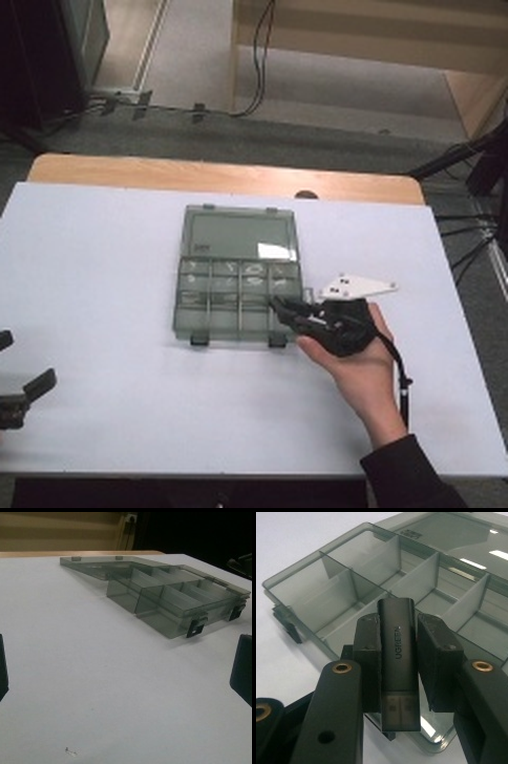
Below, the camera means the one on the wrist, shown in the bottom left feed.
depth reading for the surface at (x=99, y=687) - 19.2 centimetres.
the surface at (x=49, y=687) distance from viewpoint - 17.6 centimetres.
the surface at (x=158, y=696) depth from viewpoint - 20.2 centimetres.
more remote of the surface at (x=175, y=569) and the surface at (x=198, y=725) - The surface at (x=175, y=569).
